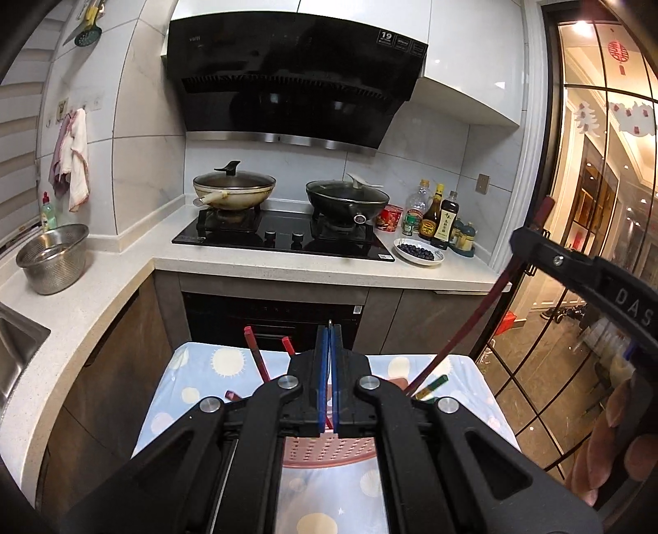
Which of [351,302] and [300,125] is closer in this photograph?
[351,302]

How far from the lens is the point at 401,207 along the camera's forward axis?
1290mm

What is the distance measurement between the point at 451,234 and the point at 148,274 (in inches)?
49.45

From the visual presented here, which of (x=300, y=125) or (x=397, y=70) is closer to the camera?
(x=397, y=70)

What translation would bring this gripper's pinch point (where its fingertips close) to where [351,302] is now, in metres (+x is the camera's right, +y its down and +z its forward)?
(0.073, 0.080, 0.675)

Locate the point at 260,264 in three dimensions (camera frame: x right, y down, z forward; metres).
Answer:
(-0.194, -0.007, 0.703)

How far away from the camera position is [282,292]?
0.752 m

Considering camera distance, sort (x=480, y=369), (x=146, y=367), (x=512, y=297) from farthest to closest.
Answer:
(x=480, y=369), (x=512, y=297), (x=146, y=367)

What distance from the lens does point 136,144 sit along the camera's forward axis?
586 millimetres

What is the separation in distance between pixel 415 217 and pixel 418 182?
21.1 centimetres

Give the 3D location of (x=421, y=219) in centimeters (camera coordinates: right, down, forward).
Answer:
(45.3, -23.1, 116.9)

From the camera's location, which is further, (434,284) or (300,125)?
(300,125)

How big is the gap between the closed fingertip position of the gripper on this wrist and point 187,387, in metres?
0.391

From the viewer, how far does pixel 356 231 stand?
0.990 meters

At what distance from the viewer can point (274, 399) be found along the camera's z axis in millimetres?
70

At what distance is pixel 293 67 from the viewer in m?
0.643

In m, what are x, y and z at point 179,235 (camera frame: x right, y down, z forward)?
(-0.518, -0.110, 0.766)

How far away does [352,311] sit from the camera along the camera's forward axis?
831mm

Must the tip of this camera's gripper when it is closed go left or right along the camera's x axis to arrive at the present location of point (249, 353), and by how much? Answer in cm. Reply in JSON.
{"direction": "left", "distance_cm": 15.1}

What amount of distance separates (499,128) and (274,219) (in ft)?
3.858

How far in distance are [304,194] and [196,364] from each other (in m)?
0.969

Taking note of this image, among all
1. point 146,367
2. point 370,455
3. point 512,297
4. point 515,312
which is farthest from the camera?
point 515,312

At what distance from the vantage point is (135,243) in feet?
2.218

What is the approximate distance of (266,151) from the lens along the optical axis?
3.544 feet

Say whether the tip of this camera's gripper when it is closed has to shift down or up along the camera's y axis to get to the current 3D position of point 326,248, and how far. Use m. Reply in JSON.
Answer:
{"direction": "up", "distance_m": 0.098}

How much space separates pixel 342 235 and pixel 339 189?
17.6 centimetres
